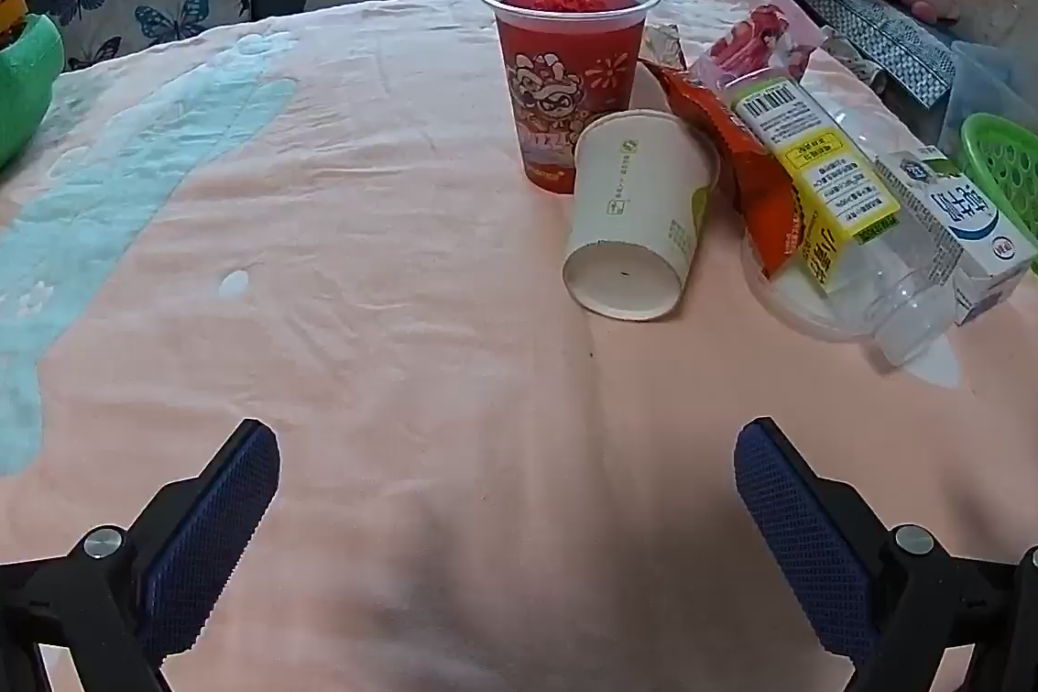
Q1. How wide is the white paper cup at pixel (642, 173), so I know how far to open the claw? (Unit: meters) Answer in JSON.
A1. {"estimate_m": 0.056}

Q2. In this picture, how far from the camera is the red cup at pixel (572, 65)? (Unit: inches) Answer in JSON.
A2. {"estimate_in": 9.9}

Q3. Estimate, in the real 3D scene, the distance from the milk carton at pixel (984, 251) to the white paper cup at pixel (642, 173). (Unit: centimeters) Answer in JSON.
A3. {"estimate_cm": 20.0}

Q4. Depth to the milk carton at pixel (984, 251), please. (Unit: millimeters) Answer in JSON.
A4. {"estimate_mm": 219}

